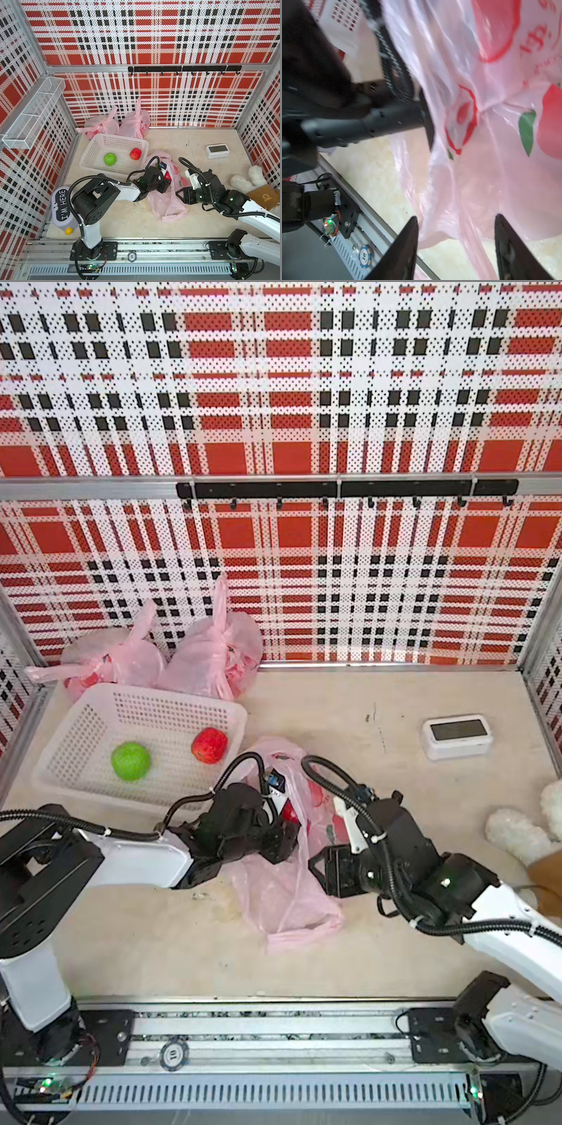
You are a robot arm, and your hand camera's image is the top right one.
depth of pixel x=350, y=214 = 0.396 m
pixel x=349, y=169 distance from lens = 0.463 m
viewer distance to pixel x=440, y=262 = 0.243 m
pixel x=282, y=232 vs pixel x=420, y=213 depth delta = 0.073 m
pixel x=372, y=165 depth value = 0.405 m
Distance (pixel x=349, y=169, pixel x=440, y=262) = 0.325 m
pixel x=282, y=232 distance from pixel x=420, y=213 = 0.272 m
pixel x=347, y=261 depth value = 0.377 m
